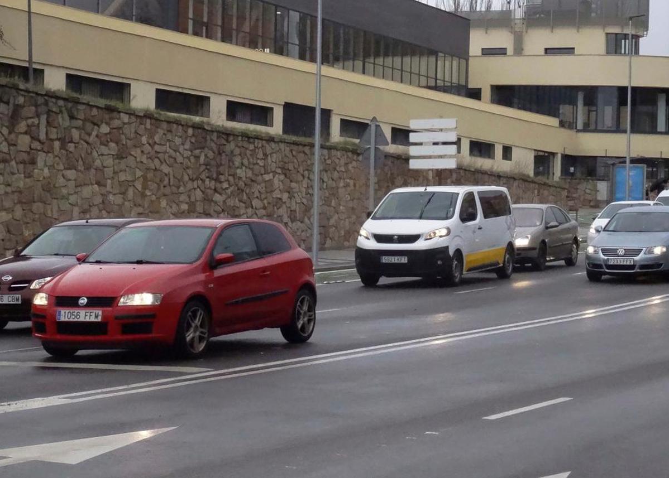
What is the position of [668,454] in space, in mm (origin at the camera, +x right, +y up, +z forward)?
(2084, -1347, 7730)

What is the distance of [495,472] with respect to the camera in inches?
279

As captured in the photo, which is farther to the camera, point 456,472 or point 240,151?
point 240,151

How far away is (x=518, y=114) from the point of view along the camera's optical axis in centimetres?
6637

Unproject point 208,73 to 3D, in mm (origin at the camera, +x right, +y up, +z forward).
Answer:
(-4005, 5252, 39188)

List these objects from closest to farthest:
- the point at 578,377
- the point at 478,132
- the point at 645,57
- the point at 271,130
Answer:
the point at 578,377 < the point at 271,130 < the point at 478,132 < the point at 645,57

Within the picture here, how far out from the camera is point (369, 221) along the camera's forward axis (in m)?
23.6

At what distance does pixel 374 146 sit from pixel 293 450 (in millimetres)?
23340

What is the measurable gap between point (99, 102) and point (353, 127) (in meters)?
22.2

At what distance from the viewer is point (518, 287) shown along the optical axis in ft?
76.2

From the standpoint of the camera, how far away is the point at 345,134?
4781cm

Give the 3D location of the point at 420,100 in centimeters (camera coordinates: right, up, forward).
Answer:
(376, 607, 5400)

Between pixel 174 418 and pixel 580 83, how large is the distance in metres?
72.0

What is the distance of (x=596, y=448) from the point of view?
7867 mm

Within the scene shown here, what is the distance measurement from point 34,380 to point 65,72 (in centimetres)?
2370

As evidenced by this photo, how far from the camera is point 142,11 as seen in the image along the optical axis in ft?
128

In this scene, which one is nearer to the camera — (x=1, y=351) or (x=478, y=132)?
(x=1, y=351)

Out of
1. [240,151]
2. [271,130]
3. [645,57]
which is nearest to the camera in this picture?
[240,151]

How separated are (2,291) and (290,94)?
2945cm

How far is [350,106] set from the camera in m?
47.7

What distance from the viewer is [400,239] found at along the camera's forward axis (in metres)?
22.8

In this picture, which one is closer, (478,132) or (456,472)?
(456,472)

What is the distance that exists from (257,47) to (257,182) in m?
13.8
